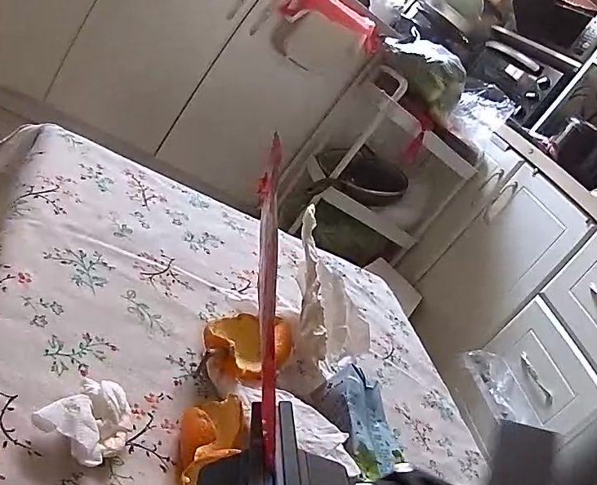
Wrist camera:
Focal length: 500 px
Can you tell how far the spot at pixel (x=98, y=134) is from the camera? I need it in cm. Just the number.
133.9

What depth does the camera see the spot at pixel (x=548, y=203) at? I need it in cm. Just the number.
116.4

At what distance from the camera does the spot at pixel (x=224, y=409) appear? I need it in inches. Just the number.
11.2

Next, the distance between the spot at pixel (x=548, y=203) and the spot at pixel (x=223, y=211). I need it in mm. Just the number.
940

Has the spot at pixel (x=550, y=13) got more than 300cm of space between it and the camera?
No.

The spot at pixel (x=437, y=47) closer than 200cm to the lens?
Yes.

